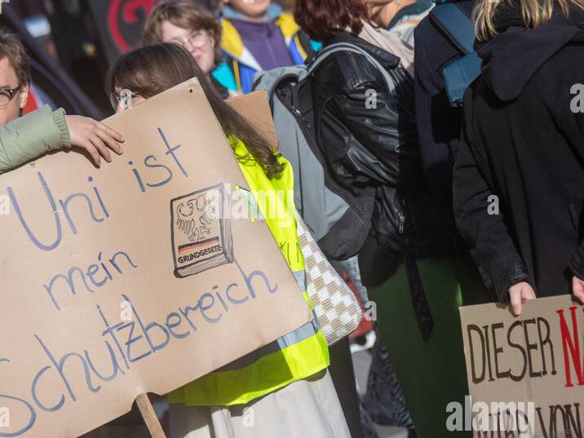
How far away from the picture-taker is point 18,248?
3653mm

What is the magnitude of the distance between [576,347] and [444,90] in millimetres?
903

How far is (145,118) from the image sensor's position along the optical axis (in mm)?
3711

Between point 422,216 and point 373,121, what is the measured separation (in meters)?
0.34

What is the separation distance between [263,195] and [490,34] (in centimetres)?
84

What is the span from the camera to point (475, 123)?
3.66 metres

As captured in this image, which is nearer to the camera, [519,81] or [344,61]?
[519,81]

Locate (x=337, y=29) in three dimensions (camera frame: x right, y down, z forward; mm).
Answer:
(150, -628, 4294)

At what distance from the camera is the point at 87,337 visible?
3.67 metres

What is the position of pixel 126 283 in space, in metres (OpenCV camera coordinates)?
(-0.48, 0.19, 3.70)

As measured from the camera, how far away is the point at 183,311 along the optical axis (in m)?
3.70

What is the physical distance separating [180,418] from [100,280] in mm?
547

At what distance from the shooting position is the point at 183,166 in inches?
146

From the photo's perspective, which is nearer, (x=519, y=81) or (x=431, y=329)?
(x=519, y=81)

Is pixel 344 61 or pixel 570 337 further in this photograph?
pixel 344 61

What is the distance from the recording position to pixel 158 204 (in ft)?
12.2

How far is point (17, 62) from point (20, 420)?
134 centimetres

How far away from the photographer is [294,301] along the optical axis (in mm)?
3670

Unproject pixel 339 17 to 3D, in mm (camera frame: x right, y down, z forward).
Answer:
(157, -664, 4271)

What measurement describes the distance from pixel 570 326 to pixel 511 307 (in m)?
0.19

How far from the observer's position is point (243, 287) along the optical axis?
3.69 m
